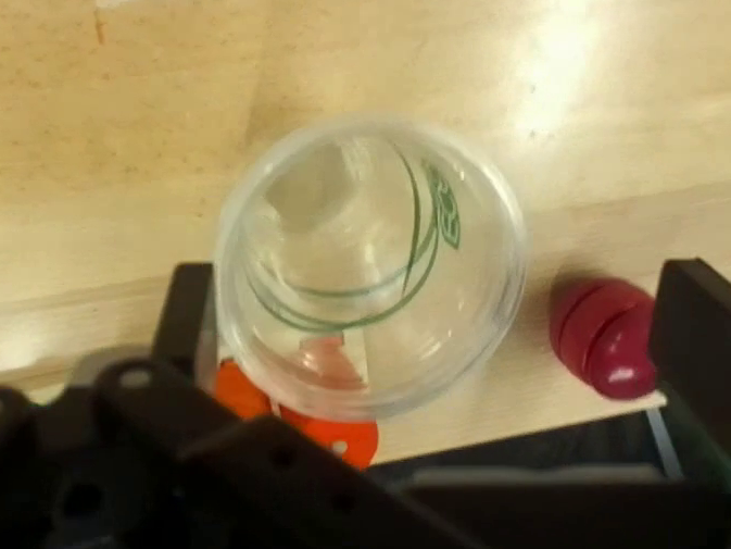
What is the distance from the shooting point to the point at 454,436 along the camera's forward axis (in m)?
0.41

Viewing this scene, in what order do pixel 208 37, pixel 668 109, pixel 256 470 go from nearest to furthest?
pixel 256 470 < pixel 208 37 < pixel 668 109

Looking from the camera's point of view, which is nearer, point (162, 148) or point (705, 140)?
point (162, 148)

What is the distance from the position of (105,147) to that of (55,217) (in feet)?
0.12

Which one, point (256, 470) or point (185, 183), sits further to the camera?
point (185, 183)

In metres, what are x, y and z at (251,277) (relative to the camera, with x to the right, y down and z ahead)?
(-0.049, 0.001, 0.339)

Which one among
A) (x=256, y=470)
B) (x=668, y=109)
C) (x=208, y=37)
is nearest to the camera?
(x=256, y=470)

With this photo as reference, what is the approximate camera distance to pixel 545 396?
406 mm

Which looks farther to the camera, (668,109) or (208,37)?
(668,109)

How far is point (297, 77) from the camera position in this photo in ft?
1.04

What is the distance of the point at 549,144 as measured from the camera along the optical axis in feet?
1.17

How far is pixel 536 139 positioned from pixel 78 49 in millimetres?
193

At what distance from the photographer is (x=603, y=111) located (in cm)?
35.7

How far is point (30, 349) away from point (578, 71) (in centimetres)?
26.2

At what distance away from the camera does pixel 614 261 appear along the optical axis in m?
0.39

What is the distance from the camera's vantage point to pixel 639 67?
0.35 meters

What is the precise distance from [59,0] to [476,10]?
16.2cm

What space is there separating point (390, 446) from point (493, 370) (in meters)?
0.06

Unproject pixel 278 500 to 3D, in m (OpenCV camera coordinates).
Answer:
(-0.009, 0.023, 0.081)

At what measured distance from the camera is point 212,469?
85mm

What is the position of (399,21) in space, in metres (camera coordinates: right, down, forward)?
(0.013, -0.101, 0.318)

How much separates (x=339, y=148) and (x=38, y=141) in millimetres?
120

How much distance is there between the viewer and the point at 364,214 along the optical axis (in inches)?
13.64
